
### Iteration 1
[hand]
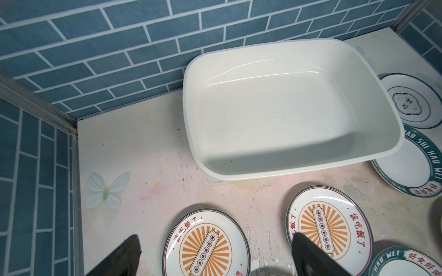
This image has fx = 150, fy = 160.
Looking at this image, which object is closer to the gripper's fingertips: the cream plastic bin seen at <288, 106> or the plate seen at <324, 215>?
The plate

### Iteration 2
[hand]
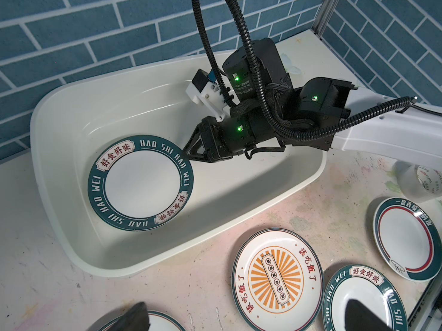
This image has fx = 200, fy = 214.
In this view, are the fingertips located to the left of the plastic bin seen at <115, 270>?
Nope
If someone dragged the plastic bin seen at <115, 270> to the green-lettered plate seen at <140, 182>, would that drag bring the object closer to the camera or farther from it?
Farther
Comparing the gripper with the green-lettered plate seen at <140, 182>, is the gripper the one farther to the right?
Yep
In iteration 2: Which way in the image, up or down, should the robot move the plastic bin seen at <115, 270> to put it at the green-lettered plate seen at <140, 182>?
Up
